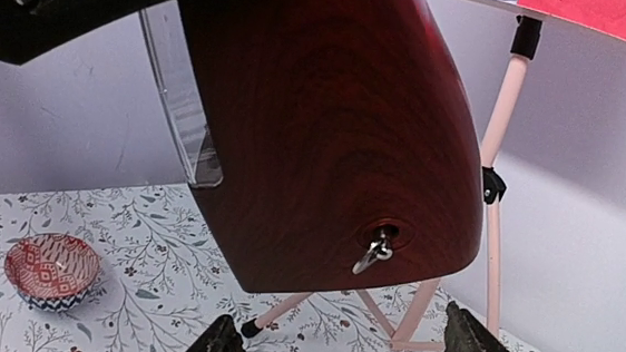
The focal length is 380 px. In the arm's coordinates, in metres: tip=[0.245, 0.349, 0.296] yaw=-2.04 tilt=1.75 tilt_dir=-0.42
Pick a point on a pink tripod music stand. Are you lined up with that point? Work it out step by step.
Pink tripod music stand: at (526, 41)
Going straight down, the gripper lands: below the image
Gap right in the image ≈ 0.152 m
Gap up in the image ≈ 0.256 m
Image right, in the arm's axes = (cos(yaw), sin(yaw)) = (cos(-2.04), sin(-2.04)) = (-0.452, -0.892)
Image up, in the arm's axes = (-sin(yaw), cos(yaw)) = (0.892, -0.452)
Move = gap right · image right + gap up · image up = 0.152 · (-0.452, -0.892) + 0.256 · (0.892, -0.452) = (0.160, -0.251) m
Target = tip + move = (0.245, 0.349) + (0.160, -0.251) = (0.405, 0.098) m
Length of the move = √(0.160² + (-0.251)²) = 0.298 m
Lined up (within 0.02 m)? 0.298 ≥ 0.02, so no
